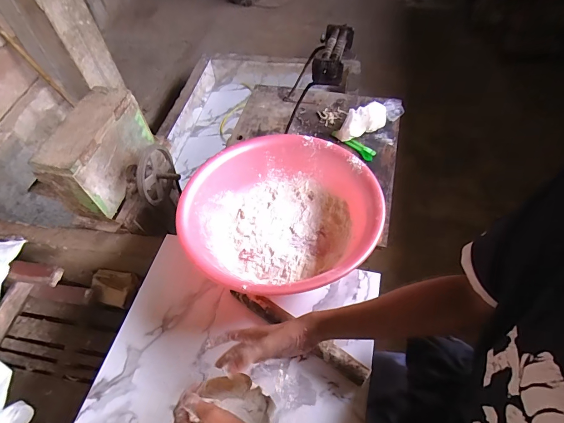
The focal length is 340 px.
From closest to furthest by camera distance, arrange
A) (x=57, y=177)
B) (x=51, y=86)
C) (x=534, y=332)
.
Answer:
(x=534, y=332) < (x=57, y=177) < (x=51, y=86)

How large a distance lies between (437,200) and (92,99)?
1.607 metres

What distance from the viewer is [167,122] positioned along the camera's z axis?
80.08 inches

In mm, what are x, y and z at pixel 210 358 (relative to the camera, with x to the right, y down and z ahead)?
(-135, 277, 645)

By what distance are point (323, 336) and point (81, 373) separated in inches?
35.54

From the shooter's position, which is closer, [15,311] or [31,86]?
[15,311]

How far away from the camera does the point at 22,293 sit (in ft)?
3.400

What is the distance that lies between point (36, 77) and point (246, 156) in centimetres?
142.9

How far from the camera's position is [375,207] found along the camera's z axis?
70.1 centimetres

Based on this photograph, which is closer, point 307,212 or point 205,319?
point 205,319

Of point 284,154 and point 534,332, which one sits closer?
point 534,332

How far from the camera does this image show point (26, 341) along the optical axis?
1091 mm

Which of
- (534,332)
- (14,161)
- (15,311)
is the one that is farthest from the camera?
(14,161)

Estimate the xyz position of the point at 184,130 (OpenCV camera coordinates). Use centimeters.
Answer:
(-60.9, -50.2, 213.9)

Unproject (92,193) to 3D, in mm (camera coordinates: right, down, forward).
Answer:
(-537, -51, 976)

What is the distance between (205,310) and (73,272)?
2.511ft

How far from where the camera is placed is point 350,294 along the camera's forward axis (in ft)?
2.297

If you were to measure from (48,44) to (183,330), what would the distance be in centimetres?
158.2

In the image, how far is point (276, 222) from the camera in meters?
0.818

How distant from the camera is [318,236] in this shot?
2.565ft

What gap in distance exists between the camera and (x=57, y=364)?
3.448ft

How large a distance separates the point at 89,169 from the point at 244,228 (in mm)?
492

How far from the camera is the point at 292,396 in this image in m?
0.604
